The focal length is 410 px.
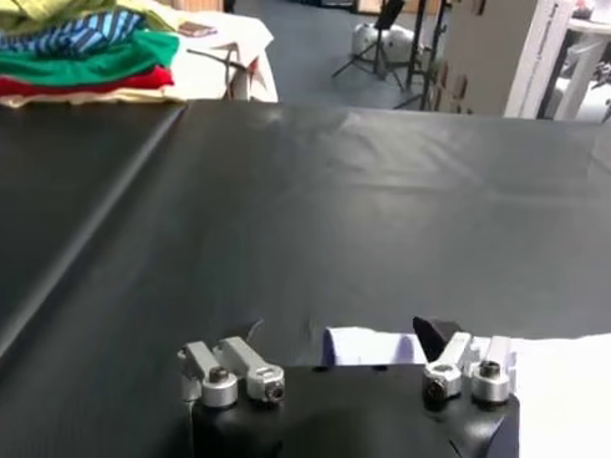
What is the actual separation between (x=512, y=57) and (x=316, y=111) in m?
0.977

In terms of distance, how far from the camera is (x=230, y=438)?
138 mm

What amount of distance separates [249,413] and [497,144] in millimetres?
463

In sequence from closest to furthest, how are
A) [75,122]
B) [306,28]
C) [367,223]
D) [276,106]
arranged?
[367,223]
[75,122]
[276,106]
[306,28]

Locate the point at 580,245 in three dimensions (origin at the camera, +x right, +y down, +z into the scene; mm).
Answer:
(241, 15, 344)

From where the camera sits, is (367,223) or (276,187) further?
(276,187)

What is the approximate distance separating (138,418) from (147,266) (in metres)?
0.119

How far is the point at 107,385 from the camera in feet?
0.751

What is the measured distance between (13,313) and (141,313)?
0.261 ft

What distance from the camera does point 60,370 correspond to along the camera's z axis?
236 mm

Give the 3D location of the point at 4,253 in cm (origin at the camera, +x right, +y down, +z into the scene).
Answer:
(-22.3, 1.8, 31.3)

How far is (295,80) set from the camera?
3.109 meters

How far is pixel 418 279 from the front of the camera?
1.002ft

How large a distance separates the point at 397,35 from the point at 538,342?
358.0 cm

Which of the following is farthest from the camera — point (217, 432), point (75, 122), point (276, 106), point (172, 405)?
point (276, 106)

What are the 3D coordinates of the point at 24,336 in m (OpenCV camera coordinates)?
(-0.169, 0.065, 0.253)

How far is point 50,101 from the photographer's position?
0.547 metres

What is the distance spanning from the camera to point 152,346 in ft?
0.824

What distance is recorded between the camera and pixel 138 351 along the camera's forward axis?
24.7 centimetres

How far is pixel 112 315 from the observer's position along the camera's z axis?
269mm

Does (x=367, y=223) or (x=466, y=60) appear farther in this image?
(x=466, y=60)

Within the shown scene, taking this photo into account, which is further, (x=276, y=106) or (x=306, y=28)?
(x=306, y=28)

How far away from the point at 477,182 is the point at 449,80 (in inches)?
58.11
